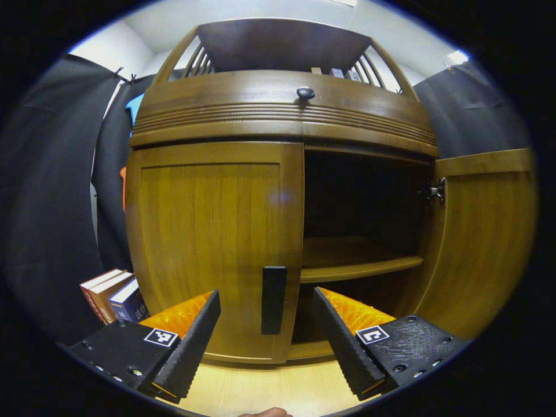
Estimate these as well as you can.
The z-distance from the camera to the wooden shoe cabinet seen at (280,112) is 0.218 m.
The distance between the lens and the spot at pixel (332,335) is 0.086 m.
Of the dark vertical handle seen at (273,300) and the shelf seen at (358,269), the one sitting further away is the shelf.
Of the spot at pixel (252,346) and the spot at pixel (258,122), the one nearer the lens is the spot at pixel (258,122).
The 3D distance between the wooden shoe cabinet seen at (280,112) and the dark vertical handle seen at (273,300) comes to 0.276 m.
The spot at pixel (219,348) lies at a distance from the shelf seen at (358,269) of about 0.325 m.
